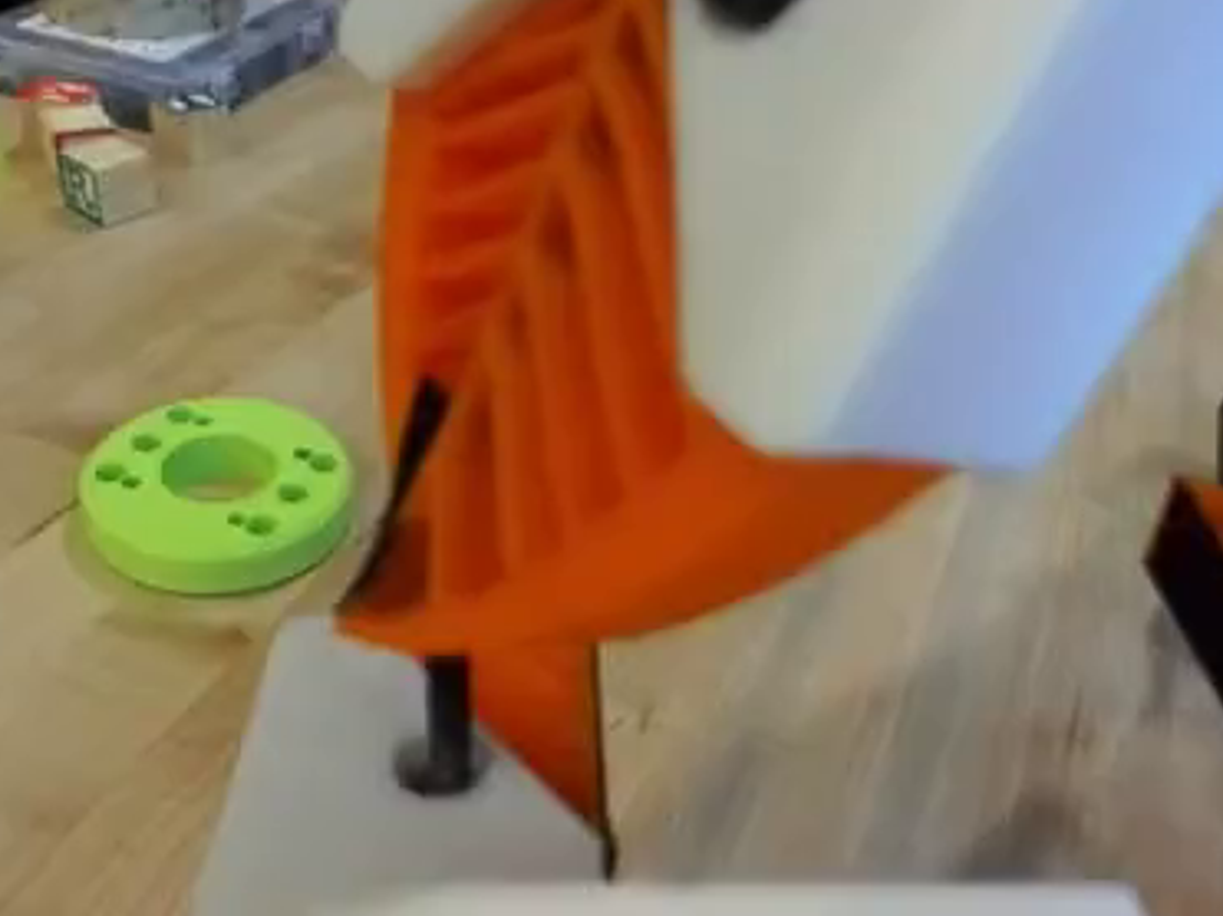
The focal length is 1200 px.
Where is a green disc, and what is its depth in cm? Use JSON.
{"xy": [219, 479], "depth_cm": 42.6}
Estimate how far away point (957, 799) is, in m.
0.360
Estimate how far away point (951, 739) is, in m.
0.377
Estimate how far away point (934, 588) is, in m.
0.434
